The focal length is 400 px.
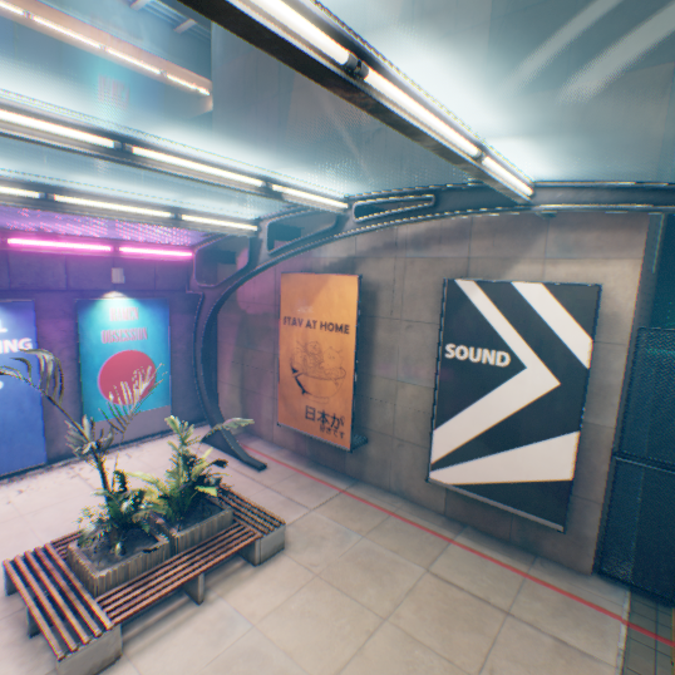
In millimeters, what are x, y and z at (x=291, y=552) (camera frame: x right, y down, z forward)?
(-921, 4317, 7975)

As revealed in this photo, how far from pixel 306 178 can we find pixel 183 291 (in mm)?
5515

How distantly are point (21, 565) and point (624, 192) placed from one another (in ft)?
35.6

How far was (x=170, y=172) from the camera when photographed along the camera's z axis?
545 cm

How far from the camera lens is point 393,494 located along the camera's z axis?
10300mm

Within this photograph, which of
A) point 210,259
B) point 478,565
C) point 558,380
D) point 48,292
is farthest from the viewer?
point 210,259

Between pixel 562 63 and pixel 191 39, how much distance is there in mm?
16239

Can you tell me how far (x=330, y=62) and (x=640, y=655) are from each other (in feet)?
29.0

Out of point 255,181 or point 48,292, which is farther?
point 48,292

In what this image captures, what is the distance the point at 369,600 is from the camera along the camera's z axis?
270 inches

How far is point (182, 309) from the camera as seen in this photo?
13335 millimetres

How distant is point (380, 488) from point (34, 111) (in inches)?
393

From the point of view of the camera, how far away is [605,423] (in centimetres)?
733

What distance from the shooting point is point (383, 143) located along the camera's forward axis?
381 inches

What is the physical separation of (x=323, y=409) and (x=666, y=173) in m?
11.4

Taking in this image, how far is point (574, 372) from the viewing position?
22.4 ft

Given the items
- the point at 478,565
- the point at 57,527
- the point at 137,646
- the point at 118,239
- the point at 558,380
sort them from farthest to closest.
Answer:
the point at 118,239 > the point at 57,527 > the point at 478,565 > the point at 558,380 > the point at 137,646

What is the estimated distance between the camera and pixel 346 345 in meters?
9.81

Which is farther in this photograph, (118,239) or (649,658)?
(118,239)

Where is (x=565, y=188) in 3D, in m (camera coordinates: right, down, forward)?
(3.43, -2.24, 6.11)

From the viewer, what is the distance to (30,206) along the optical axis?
655 cm

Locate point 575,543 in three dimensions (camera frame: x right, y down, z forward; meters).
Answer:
(4.65, 4.04, 7.80)

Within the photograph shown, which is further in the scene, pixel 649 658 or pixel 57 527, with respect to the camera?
pixel 57 527
